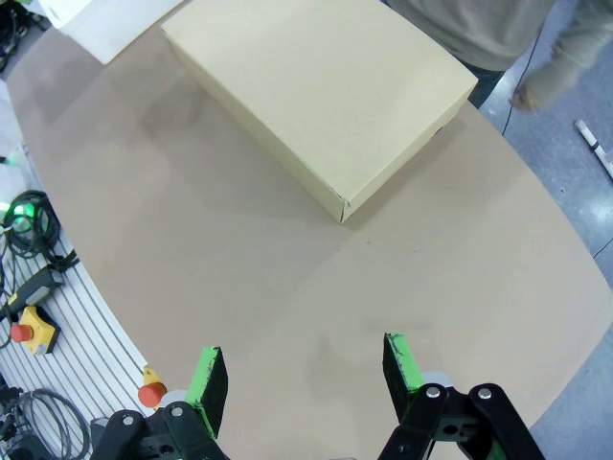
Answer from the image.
camera proximity point column 296, row 21 vs point column 129, row 112 - point column 296, row 21
lens-to-point column 440, row 349 distance - 41.3 cm
point column 101, row 35 distance from viewpoint - 44.1 cm
point column 533, row 211 depth - 42.5 cm
point column 179, row 198 distance from lens - 46.1 cm
